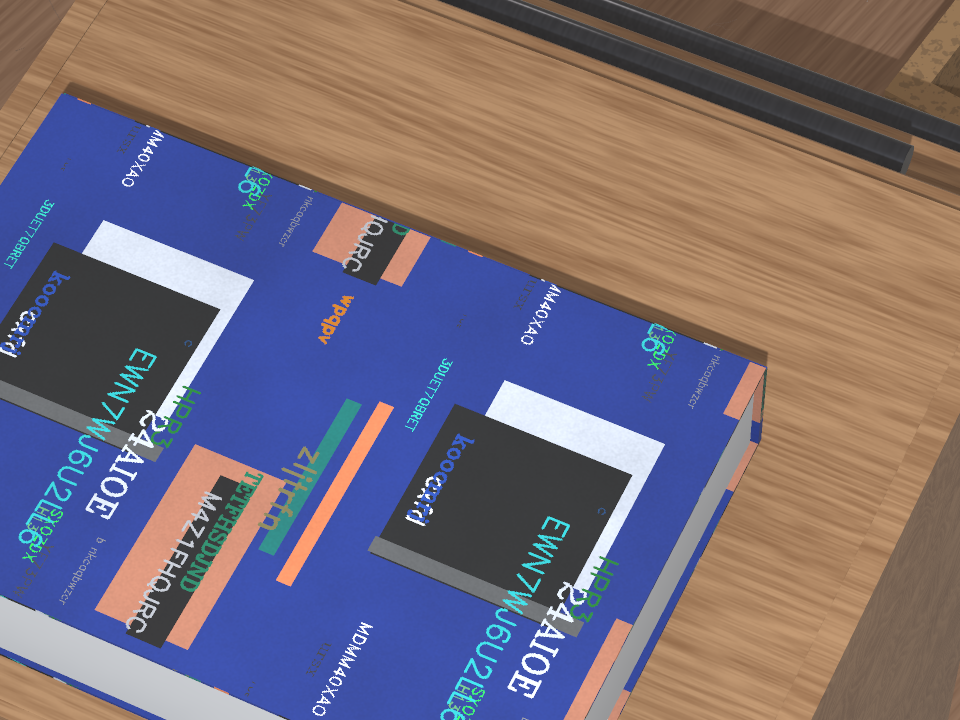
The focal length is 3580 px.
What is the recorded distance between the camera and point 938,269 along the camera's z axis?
918 mm

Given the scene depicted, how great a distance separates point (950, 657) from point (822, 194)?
21.5 cm

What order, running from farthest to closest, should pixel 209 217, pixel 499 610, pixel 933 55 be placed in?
pixel 933 55 > pixel 209 217 > pixel 499 610

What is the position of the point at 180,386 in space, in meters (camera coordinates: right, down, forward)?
(-0.072, 0.006, 0.862)

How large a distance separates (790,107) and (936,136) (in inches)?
4.71

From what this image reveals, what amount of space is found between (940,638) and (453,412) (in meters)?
0.24

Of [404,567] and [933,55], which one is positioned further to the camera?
[933,55]

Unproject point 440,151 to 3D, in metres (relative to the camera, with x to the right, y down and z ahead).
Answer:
(-0.010, -0.055, 0.941)

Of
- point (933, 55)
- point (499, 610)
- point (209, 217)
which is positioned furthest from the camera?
point (933, 55)

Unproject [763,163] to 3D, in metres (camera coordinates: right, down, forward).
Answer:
(0.074, -0.051, 0.937)

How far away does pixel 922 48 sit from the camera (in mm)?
1325

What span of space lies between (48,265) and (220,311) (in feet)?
0.15

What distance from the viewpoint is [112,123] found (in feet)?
2.97

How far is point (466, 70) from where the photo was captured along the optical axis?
3.133ft

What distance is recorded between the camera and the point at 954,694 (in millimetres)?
1267

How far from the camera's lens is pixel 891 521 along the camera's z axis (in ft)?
2.88

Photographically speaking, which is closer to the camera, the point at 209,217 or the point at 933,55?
the point at 209,217

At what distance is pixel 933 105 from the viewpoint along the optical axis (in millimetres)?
1311

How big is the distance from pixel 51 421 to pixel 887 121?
1.157ft

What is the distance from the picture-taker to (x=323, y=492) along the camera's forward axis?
0.85m

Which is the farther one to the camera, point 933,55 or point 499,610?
point 933,55

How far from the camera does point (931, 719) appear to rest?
3.630ft

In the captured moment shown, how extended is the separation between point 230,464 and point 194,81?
0.14 m
